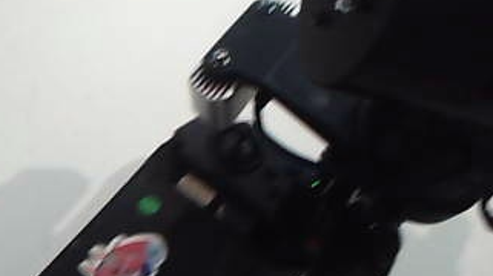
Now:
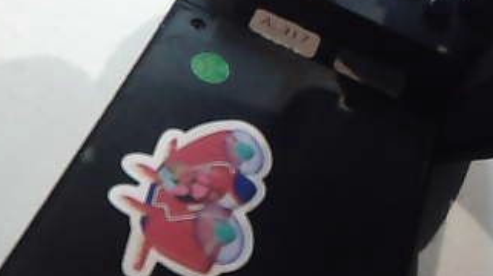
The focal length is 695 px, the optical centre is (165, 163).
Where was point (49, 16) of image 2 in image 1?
[89, 151]
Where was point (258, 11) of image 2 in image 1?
[187, 174]
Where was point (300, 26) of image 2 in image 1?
[208, 186]
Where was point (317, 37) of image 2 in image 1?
[214, 193]
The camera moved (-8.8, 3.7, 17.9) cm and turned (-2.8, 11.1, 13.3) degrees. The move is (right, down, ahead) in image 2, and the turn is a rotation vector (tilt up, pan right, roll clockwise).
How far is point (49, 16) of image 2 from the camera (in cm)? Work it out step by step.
Same point in image 1: (89, 151)
Lens distortion: small
Corrected for the turn = (89, 151) rotated by (2.8, -11.1, -13.3) degrees = (-56, 151)
Disparity in y = 151 - 16 = 135 px
Pixels from centre = 151 - 163 = -12 px
Depth = (focal length · move down - pixels from centre · move ahead) / disparity = (695 · 3.7 - (-12) · 17.9) / 135 = (2571.5 - (-214.8)) / 135 = 2786.3 / 135 = 20.6 cm
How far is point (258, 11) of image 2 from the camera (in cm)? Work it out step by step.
Same point in image 1: (187, 174)
Lens distortion: small
Corrected for the turn = (187, 174) rotated by (2.8, -11.1, -13.3) degrees = (51, 150)
Disparity in x = 51 - 258 = -207 px
Pixels from centre = 51 - 165 = -114 px
Depth = (focal length · move right - pixels from centre · move ahead) / disparity = (695 · (-8.8) - (-114) · 17.9) / (-207) = (-6116 - (-2040.6)) / (-207) = -4075.4 / (-207) = 19.7 cm
